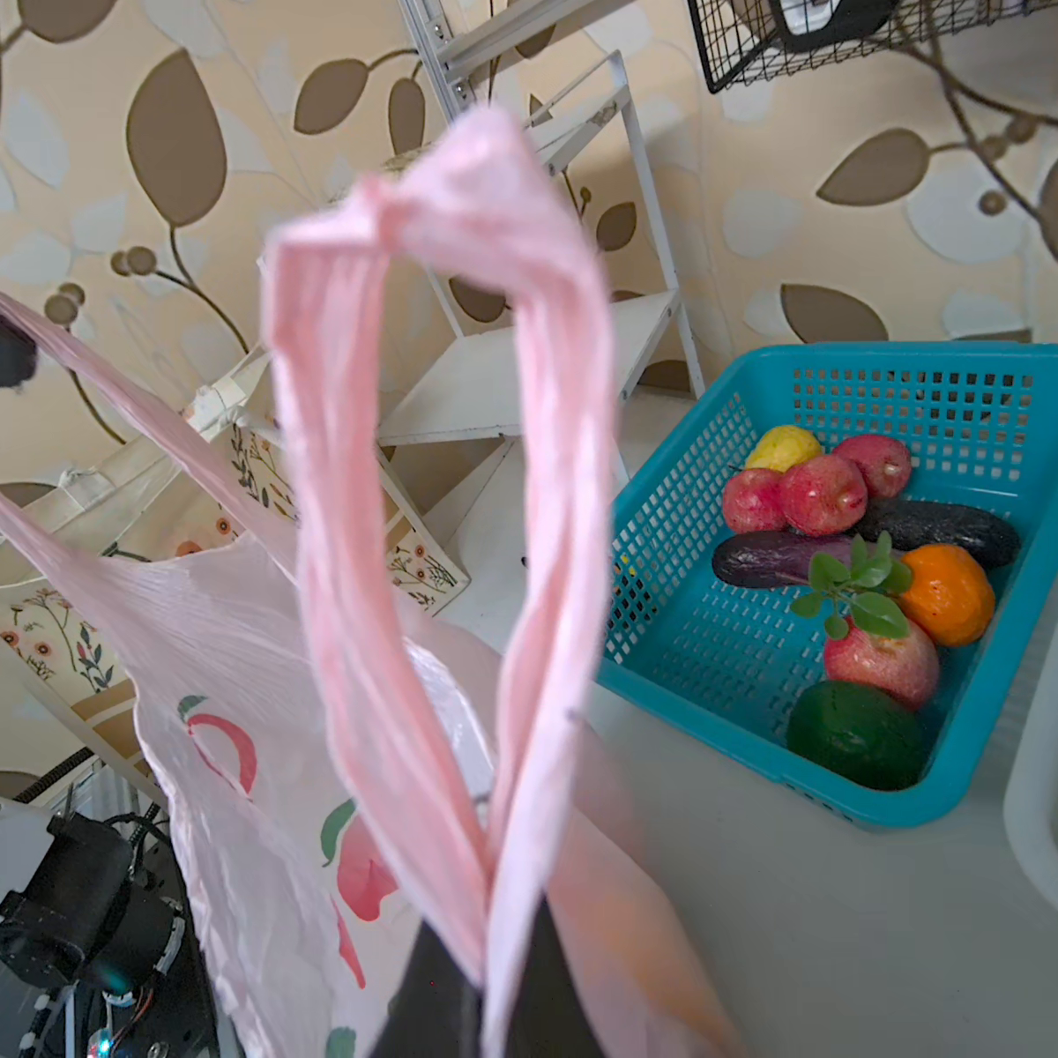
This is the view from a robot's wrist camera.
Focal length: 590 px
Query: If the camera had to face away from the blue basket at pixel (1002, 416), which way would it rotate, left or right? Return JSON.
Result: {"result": "left"}
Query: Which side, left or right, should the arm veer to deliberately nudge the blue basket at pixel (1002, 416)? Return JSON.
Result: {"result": "right"}
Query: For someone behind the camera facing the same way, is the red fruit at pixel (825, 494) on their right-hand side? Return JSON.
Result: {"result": "yes"}
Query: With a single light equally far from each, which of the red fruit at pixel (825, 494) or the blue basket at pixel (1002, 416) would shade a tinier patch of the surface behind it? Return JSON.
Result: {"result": "the red fruit"}
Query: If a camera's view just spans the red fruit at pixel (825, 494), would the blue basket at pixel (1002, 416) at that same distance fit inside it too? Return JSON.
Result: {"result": "no"}
